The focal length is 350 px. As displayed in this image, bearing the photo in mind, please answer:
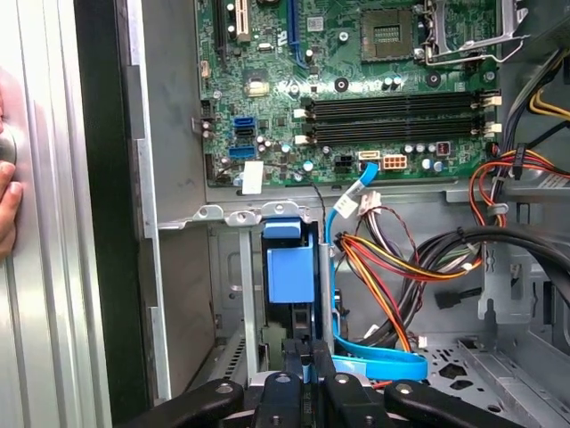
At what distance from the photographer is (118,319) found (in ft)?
0.516

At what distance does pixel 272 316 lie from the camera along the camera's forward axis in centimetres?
17.3

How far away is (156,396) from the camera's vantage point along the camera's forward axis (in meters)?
0.164

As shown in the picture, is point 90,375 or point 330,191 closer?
point 330,191

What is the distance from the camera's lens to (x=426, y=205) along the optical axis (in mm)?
307

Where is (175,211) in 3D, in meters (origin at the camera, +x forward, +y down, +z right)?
(0.247, -0.005, -0.077)

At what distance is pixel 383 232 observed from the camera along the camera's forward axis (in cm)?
31.0

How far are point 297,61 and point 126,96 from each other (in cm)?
17.9

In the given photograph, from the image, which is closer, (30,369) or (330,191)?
(330,191)

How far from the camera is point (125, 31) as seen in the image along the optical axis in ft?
0.496

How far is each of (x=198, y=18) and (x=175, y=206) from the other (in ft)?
0.557

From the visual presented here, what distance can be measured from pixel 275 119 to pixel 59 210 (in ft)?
0.754

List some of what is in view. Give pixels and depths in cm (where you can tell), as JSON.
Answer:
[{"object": "blue flat cable", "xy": [374, 360]}, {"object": "disk", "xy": [289, 267], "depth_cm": 16.6}]

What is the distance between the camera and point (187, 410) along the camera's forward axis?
94 mm

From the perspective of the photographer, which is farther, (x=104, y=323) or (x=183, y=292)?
(x=183, y=292)

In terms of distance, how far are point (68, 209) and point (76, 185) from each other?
0.026 metres

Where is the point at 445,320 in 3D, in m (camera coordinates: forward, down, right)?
(0.318, 0.092, 0.146)

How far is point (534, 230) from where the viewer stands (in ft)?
0.807
